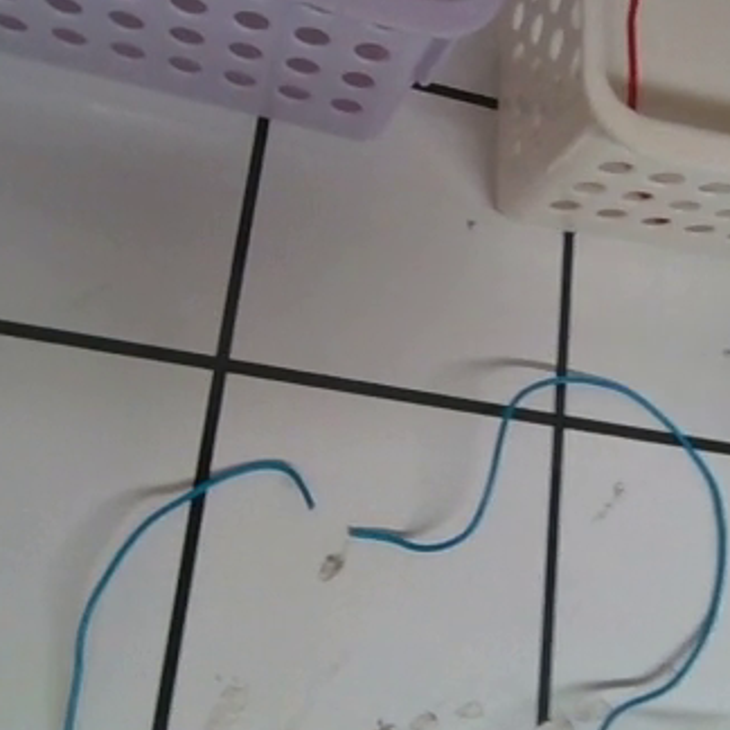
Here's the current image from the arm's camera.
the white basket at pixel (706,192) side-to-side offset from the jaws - 7.8 centimeters right
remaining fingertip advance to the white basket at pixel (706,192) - 16.1 centimeters
